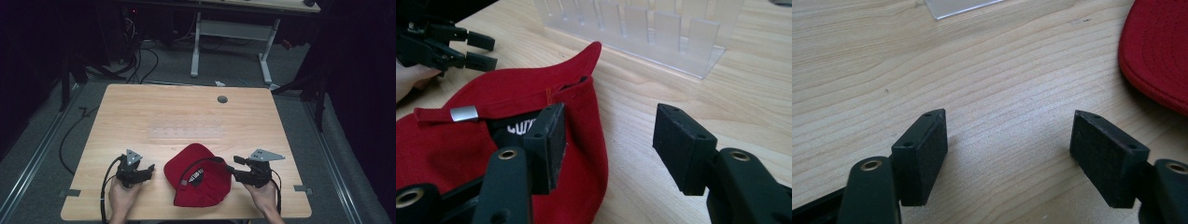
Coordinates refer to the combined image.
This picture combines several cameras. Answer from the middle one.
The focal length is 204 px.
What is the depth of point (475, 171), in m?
0.208
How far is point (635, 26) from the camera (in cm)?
24.4
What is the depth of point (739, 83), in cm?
22.0
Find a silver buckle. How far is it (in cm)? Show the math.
Pixel: (464, 113)
Edge pixels: (451, 115), (477, 112)
Size in the image = √((477 - 451)² + (115 - 112)²) = 26 px
True size ≈ 2.9 cm
Distance = focal length × true size / size in the image = 204 × 2.9 / 26 = 22.8 cm
